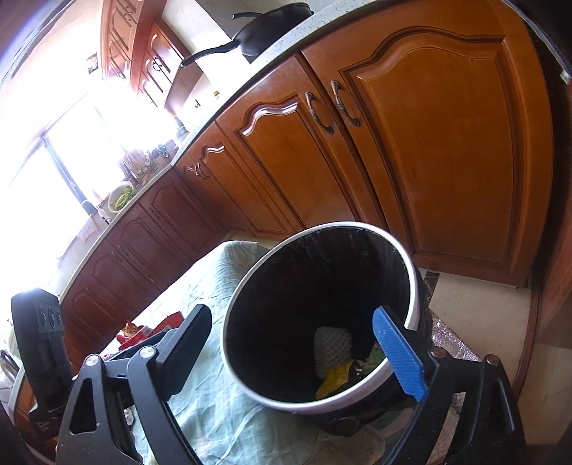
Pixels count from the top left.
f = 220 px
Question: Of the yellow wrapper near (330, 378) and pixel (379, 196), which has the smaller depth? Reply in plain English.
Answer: It looks like the yellow wrapper near (330, 378) is nearer.

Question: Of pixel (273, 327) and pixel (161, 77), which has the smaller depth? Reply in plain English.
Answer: It looks like pixel (273, 327) is nearer.

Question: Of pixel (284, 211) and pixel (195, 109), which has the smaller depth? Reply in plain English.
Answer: It looks like pixel (284, 211) is nearer.

